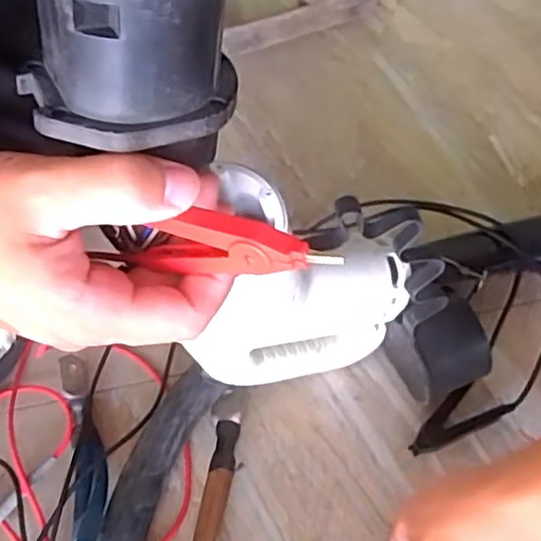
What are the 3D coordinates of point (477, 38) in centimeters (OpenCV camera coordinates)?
(20.8, -23.7, 73.2)

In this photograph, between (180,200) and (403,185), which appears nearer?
(180,200)

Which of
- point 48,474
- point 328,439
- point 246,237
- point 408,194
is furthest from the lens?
point 408,194

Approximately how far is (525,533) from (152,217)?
21.4 centimetres

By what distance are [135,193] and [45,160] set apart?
0.03m

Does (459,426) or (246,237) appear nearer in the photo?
(246,237)

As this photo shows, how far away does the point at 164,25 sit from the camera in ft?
0.67

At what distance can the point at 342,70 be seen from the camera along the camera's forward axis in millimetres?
708

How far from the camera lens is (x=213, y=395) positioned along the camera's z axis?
1.579 ft

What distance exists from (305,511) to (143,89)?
34.1 centimetres

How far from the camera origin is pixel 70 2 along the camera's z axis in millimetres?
199

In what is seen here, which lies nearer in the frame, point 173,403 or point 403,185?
point 173,403

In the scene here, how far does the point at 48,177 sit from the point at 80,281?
0.04m

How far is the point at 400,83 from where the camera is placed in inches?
27.06

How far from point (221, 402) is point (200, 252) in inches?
9.69

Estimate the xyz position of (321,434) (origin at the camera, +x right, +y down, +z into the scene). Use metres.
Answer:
(0.036, 0.120, 0.497)

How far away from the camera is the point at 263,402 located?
505mm

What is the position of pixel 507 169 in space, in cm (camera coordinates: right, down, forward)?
(20.9, -9.0, 63.9)

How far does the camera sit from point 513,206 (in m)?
0.62

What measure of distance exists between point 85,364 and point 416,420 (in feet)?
0.81

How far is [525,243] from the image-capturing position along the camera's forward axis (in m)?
0.53

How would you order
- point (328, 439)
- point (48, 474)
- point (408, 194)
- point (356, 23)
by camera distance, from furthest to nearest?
point (356, 23) > point (408, 194) > point (328, 439) > point (48, 474)

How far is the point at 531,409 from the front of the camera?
52.1 centimetres
